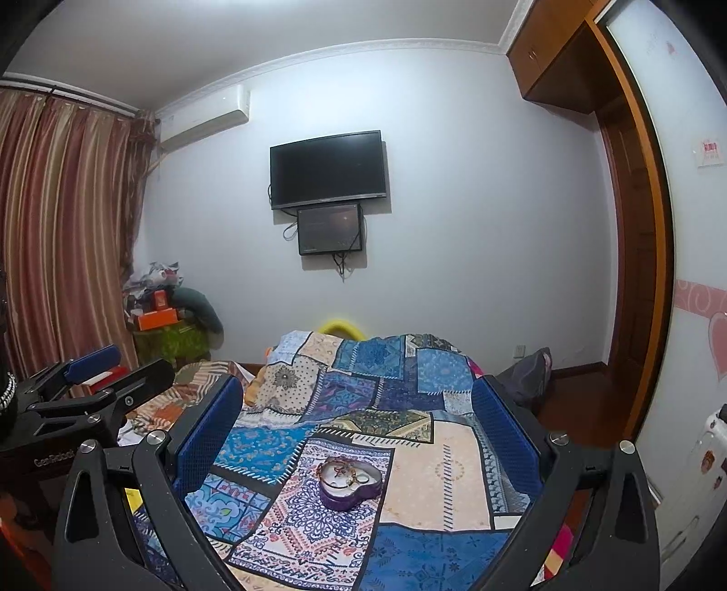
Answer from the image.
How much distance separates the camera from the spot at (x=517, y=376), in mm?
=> 1430
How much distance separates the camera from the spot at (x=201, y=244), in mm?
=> 1895
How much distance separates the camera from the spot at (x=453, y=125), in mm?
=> 1491
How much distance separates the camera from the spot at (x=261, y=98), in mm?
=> 1637
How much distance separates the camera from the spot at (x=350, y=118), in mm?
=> 1586
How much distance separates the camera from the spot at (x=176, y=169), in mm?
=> 1834
